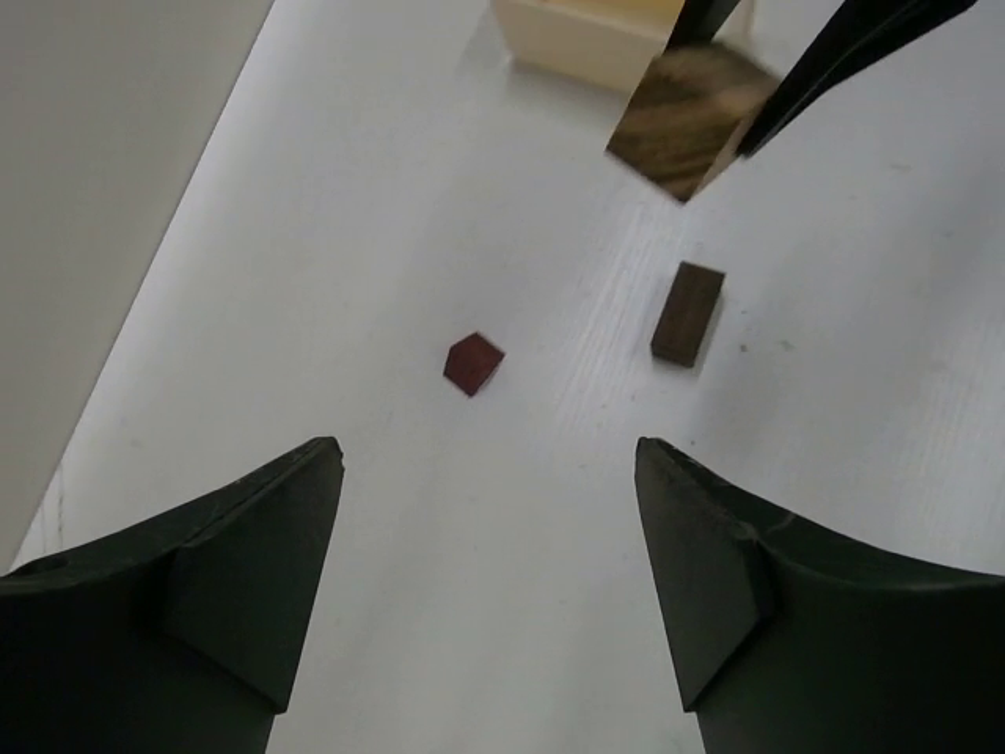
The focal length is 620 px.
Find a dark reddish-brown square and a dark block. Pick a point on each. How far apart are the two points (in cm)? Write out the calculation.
Dark reddish-brown square: pixel (473, 360), depth: about 43.3 cm
Dark block: pixel (696, 289), depth: about 38.9 cm
Gap in the image plane: about 15.0 cm
Depth gap = 43.3 - 38.9 = 4.4 cm
Total distance = sqrt(gap in the image plane^2 + depth gap^2) = sqrt(15.0^2 + 4.4^2) = 15.6 cm
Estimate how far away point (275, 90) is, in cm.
53.7
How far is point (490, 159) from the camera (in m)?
0.474
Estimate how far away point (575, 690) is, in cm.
39.1
